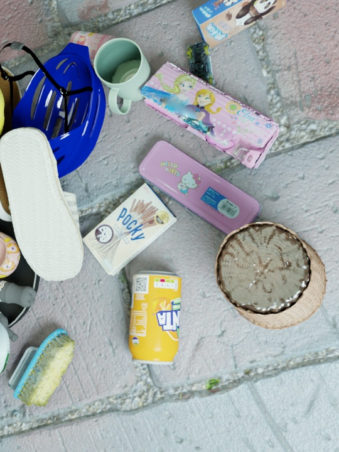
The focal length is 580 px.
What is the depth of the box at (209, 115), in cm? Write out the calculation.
Edges: (152, 75), (270, 148)
Real span: about 22.6 cm
Span in pixels = sqrt((270 - 152)^2 + (148 - 75)^2) = 139 px
Distance from the camera = focal length * real span / span in pixels = 580 * 22.6 / 139 = 94.3 cm
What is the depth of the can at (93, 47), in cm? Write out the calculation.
Edges: (70, 35), (95, 56)
Real span: about 5.8 cm
Span in pixels = sqrt((95 - 70)^2 + (56 - 35)^2) = 33 px
Distance from the camera = focal length * real span / span in pixels = 580 * 5.8 / 33 = 101.9 cm
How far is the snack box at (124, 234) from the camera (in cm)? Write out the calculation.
Edges: (96, 259), (162, 201)
Real span: about 15.0 cm
Span in pixels = sqrt((162 - 96)^2 + (259 - 201)^2) = 88 px
Distance from the camera = focal length * real span / span in pixels = 580 * 15.0 / 88 = 98.9 cm
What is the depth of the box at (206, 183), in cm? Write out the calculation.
Edges: (147, 154), (250, 223)
Real span: about 20.6 cm
Span in pixels = sqrt((250 - 147)^2 + (223 - 154)^2) = 124 px
Distance from the camera = focal length * real span / span in pixels = 580 * 20.6 / 124 = 96.4 cm
